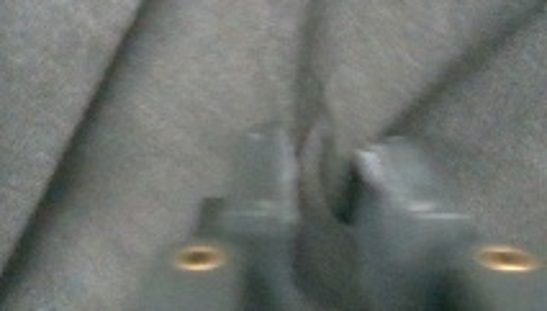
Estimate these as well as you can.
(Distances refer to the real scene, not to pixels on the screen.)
1. Let me check the distance from point column 329, row 214 to point column 8, row 209. Tell me briefly.
7.2 cm or so.
2. Is point column 460, row 258 nearer than 4 cm to the camera or not?
no
3. Say the depth of point column 6, row 78. Tell me briefly.
11.3 cm or so.
4. How far off is point column 111, row 196 from whoever took this picture? Tell me briefly.
13.7 cm, roughly.
5. What is the depth value of point column 8, row 209? Tell me briefly.
Estimated at 12.5 cm.
6. Does the camera see point column 329, row 214 at a greater distance than point column 111, row 163?
no
7. Can you tell how far point column 191, row 104 is from the camera? Tell me briefly.
Estimated at 12.5 cm.
